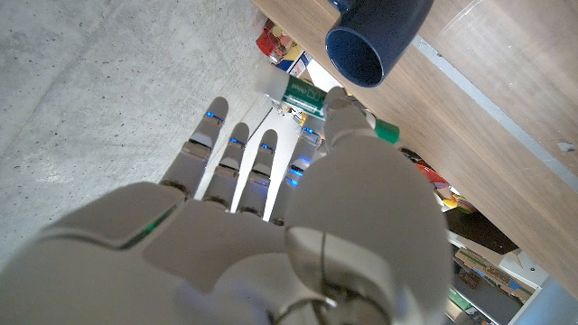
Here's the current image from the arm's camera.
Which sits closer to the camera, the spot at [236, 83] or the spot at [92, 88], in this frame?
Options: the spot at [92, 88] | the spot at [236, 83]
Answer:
the spot at [92, 88]
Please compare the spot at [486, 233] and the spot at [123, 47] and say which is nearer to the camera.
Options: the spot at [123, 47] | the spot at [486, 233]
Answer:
the spot at [123, 47]
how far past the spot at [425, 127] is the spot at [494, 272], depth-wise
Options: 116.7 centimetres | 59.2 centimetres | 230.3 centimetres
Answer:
116.7 centimetres
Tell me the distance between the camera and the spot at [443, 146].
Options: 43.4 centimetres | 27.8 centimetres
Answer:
43.4 centimetres
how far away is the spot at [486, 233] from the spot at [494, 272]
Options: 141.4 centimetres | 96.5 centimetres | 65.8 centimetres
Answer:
141.4 centimetres
